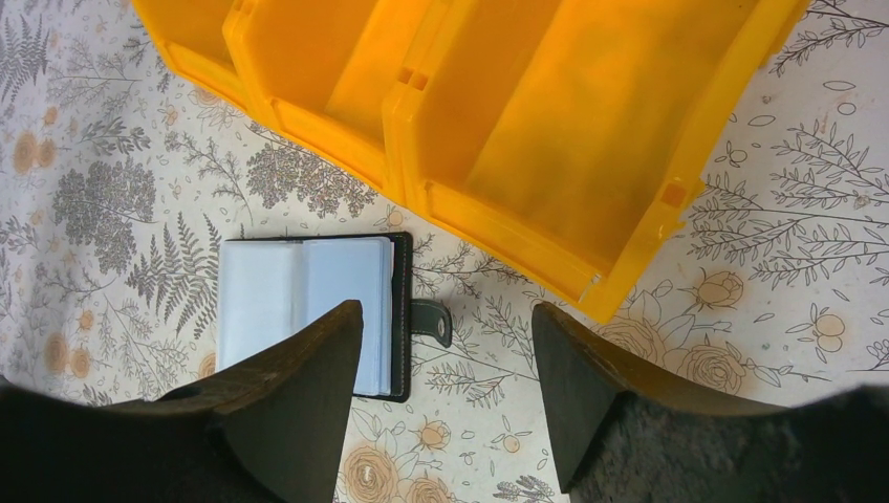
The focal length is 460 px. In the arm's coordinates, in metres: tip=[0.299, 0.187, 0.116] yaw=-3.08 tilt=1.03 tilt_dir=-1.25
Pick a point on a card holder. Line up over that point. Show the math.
Card holder: pixel (420, 316)
Going straight down, the gripper lands at: (531, 307)
Error right in the image ≈ -0.068 m
Error up in the image ≈ -0.005 m
Image right, in the arm's axes = (cos(yaw), sin(yaw)) = (cos(-3.08), sin(-3.08)) = (-0.998, -0.062)
Image up, in the arm's axes = (-sin(yaw), cos(yaw)) = (0.062, -0.998)
Move = error right * image right + error up * image up = -0.068 * (-0.998, -0.062) + (-0.005) * (0.062, -0.998) = (0.068, 0.009) m
New position = tip + move = (0.299, 0.187) + (0.068, 0.009) = (0.367, 0.196) m
Distance to move = sqrt(0.068^2 + 0.009^2) = 0.069 m
Lined up to begin with (within 0.02 m)? 0.069 >= 0.02, so no
